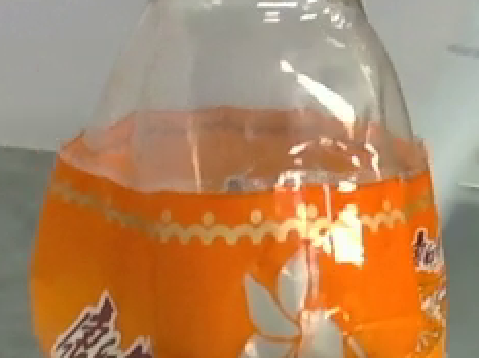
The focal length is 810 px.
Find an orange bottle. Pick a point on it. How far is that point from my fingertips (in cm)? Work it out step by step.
Where the fingertips would meet: pixel (239, 340), depth ≈ 14.9 cm
Orange bottle: pixel (239, 276), depth ≈ 8.1 cm
Forward = object depth − fingertip depth = 8.1 − 14.9 = -6.8 cm
Right of the fingertips ≈ 0.1 cm
Down from the fingertips ≈ -1.5 cm
Total distance = √(forward² + right² + down²) = √((-6.8)² + 0.1² + (-1.5)²) = 7.0 cm
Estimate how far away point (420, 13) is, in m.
0.767
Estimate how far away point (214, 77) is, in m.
0.089
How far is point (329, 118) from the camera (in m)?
0.089
